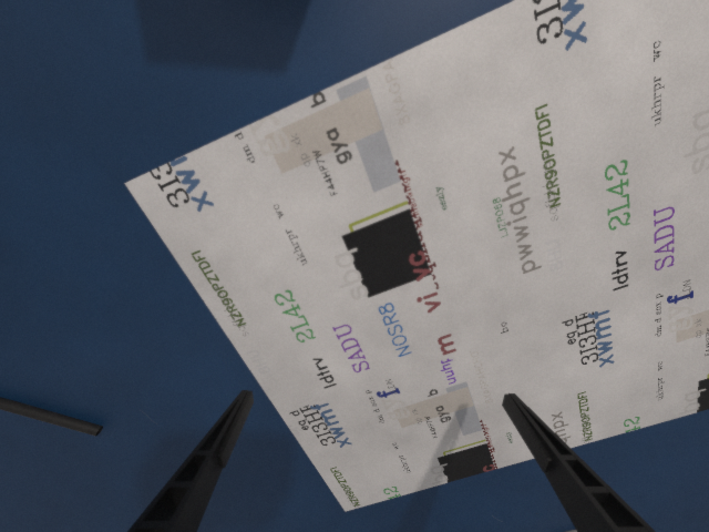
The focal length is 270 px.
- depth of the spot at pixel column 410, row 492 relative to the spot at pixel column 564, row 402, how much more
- 22 mm.
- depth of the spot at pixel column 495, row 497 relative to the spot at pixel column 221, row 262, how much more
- 57 mm.
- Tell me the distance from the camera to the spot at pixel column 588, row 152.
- 100 mm.
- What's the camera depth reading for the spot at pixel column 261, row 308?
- 120 mm.
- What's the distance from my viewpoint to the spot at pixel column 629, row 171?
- 103 mm.
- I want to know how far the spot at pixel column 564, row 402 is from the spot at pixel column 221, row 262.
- 182 mm.
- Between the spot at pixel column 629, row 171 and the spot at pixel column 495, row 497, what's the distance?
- 190 mm.
